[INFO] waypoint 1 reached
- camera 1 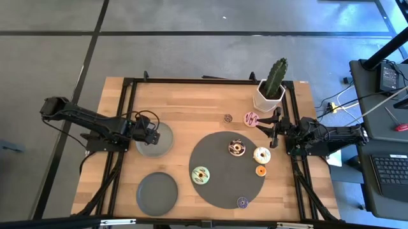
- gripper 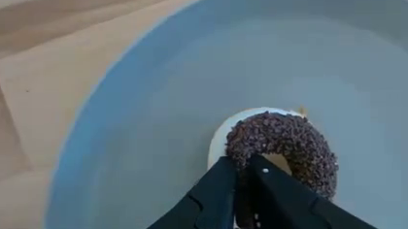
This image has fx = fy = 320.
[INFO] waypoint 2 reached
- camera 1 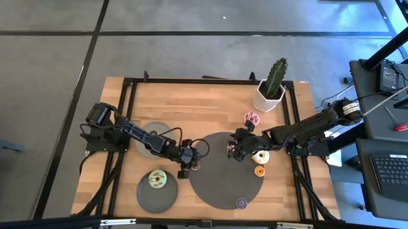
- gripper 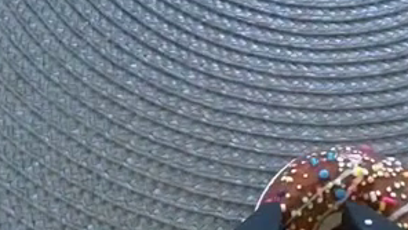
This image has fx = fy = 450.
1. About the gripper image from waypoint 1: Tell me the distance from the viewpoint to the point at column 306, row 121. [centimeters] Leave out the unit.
11.6
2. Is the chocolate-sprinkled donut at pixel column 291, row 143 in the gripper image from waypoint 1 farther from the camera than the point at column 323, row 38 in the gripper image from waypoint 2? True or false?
false
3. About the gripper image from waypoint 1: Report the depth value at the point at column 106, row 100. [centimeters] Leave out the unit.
11.1
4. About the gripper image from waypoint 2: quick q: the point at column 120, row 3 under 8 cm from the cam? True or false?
false
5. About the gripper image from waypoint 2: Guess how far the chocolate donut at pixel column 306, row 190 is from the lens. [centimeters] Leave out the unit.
11.1
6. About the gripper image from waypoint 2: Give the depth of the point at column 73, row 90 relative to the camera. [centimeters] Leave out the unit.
15.0
